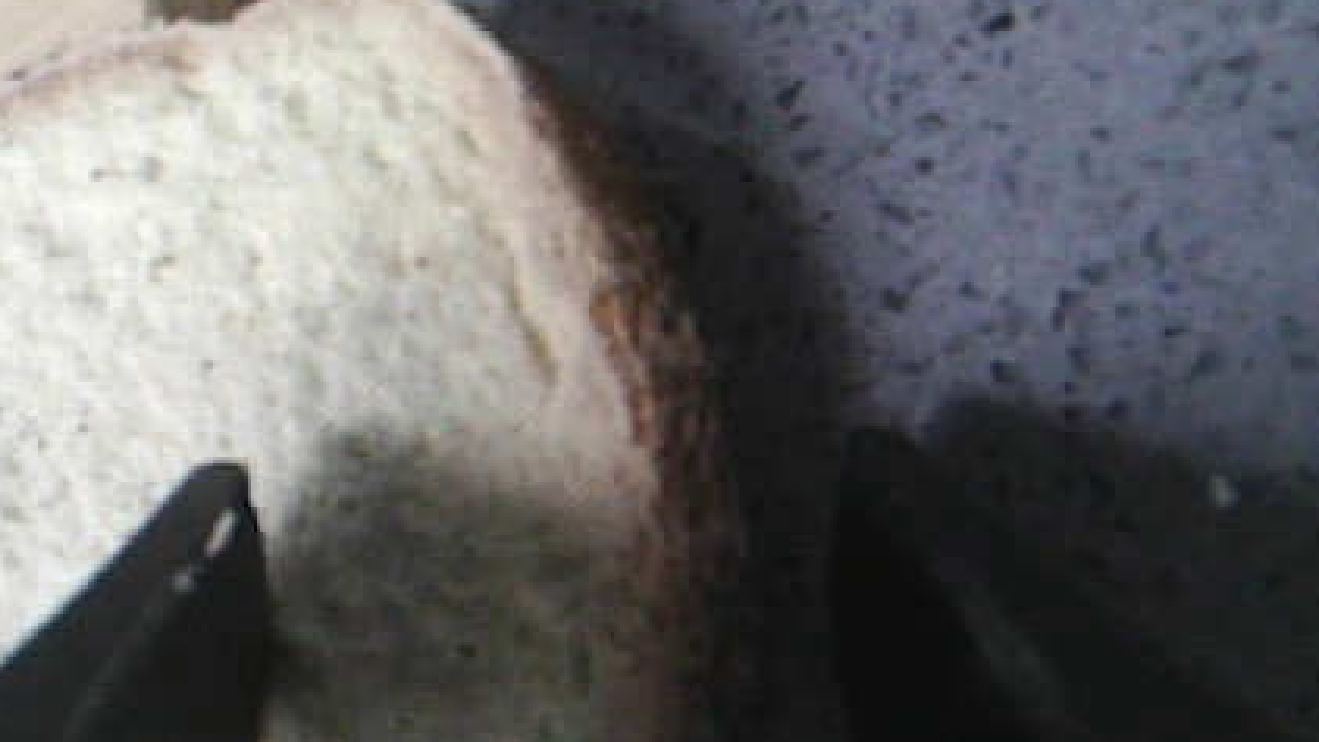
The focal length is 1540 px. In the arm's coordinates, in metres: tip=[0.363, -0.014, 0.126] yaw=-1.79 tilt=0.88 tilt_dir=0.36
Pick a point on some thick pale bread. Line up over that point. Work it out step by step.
Thick pale bread: at (299, 242)
Going straight down, the gripper lands at: (568, 568)
Offset right in the image: about -0.025 m
Offset up in the image: about 0.029 m
Image right, in the arm's axes = (cos(yaw), sin(yaw)) = (cos(-1.79), sin(-1.79)) = (-0.217, -0.976)
Image up, in the arm's axes = (-sin(yaw), cos(yaw)) = (0.976, -0.217)
Move = offset right * image right + offset up * image up = -0.025 * (-0.217, -0.976) + 0.029 * (0.976, -0.217) = (0.034, 0.018) m
New position = tip + move = (0.363, -0.014) + (0.034, 0.018) = (0.397, 0.004) m
Length of the move = sqrt(0.034^2 + 0.018^2) = 0.038 m
Lined up before moving (within 0.02 m)? 0.038 >= 0.02, so no
